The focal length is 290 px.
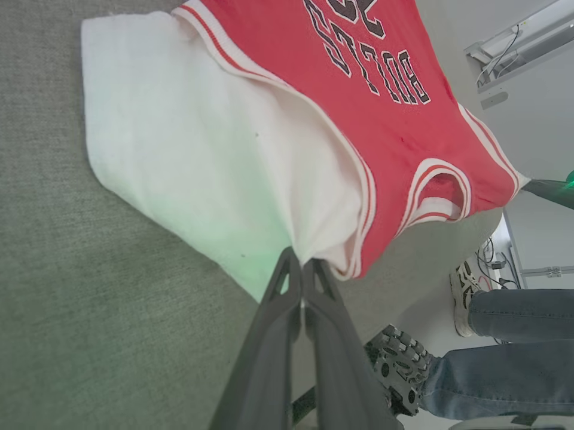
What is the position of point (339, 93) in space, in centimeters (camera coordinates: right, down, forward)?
(3.8, -8.8, 20.8)

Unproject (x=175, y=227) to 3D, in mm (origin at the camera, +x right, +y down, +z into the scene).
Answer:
(-49, 5, 130)

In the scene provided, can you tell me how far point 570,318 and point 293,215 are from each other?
90.3 centimetres

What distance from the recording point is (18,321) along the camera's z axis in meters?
0.114

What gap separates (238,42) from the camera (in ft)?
0.547

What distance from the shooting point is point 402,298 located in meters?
0.253

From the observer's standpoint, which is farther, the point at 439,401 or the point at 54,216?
the point at 439,401

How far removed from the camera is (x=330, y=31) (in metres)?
0.225

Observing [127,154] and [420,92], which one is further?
[420,92]

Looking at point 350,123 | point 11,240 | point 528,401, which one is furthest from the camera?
point 528,401

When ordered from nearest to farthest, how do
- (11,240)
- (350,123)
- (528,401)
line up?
(11,240) → (350,123) → (528,401)

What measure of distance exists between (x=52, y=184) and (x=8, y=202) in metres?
0.016

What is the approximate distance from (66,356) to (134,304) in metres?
0.031

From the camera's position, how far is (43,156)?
0.121 m

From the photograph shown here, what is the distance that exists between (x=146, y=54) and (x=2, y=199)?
0.275ft

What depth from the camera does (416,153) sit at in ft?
0.791

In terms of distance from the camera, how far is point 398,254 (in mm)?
252

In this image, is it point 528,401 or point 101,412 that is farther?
point 528,401

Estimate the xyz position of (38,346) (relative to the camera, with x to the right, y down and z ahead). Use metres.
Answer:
(-0.098, 0.052, 0.117)

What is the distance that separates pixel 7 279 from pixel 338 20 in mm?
275

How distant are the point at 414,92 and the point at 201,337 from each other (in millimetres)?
279

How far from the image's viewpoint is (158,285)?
0.469ft

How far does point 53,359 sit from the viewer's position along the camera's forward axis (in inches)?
4.71
